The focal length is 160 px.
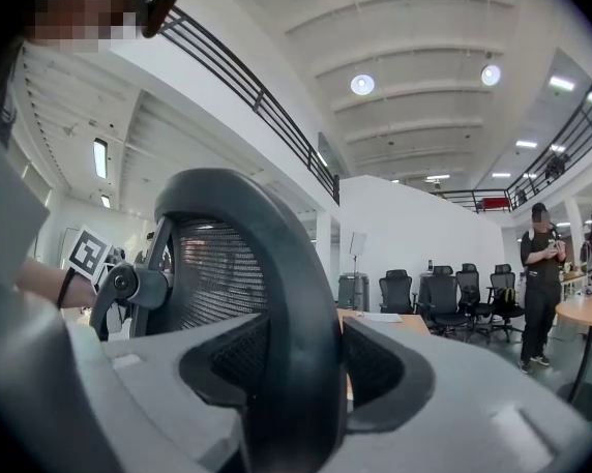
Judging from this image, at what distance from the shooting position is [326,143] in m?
4.78

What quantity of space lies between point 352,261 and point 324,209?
1421 millimetres

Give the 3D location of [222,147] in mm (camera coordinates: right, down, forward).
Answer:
(-971, -1147, 1791)

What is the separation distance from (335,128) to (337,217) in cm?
307.2

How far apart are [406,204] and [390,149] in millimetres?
3890

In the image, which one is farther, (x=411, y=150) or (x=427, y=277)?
(x=411, y=150)

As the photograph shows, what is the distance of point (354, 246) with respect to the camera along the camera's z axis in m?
2.53

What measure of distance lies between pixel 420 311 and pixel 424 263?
3.485ft

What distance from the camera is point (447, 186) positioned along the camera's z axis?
5746 mm

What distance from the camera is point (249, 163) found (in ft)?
6.97

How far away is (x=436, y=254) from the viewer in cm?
249.8

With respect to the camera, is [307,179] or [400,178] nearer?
[307,179]

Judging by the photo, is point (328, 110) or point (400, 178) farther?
point (400, 178)

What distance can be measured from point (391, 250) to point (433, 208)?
1.36 metres

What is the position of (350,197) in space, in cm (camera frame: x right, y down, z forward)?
(141.3, -103.6, 388.4)

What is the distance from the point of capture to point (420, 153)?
489.1cm

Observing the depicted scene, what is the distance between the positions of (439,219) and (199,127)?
14.495 ft

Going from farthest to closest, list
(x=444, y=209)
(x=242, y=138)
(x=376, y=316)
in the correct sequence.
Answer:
(x=444, y=209)
(x=242, y=138)
(x=376, y=316)

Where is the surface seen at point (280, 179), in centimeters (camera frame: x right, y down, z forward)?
(-21.4, -79.0, 210.8)

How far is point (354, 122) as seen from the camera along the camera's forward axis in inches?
180.57

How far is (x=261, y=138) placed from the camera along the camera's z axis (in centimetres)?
158.7

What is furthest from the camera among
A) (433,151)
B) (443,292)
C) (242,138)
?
(433,151)

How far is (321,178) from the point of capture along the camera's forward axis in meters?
3.49
